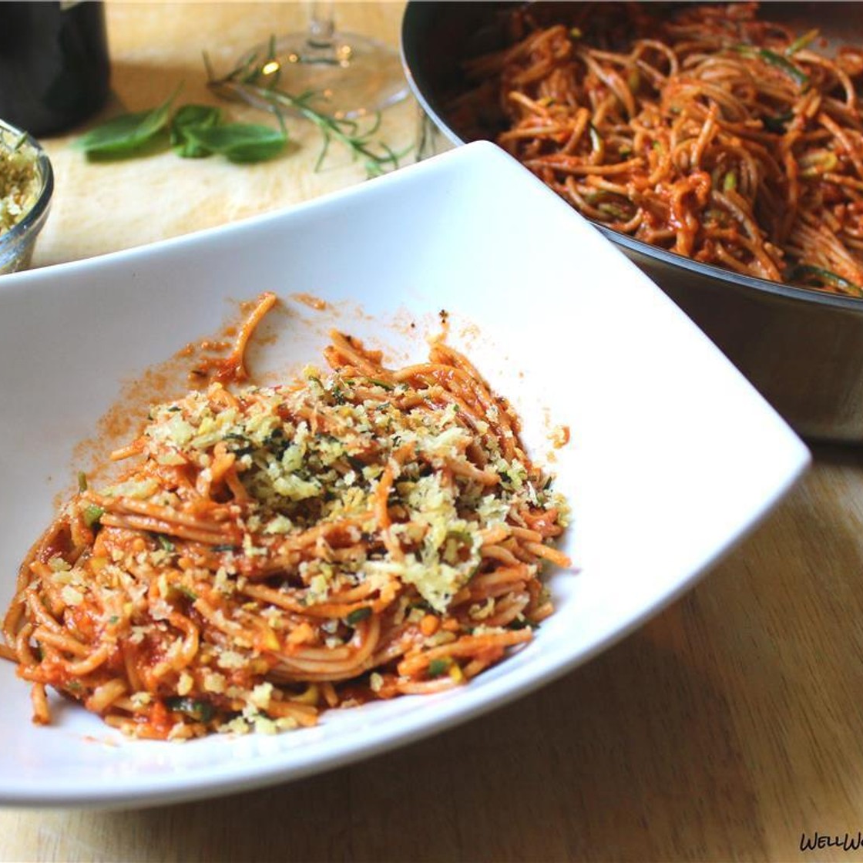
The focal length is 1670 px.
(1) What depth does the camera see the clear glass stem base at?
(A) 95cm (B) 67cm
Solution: (B)
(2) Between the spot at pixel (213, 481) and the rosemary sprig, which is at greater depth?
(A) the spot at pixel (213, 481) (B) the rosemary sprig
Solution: (B)
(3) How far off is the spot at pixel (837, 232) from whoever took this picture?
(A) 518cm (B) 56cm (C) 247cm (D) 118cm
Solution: (B)
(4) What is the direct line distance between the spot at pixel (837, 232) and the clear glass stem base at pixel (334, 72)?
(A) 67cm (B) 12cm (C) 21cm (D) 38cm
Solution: (C)
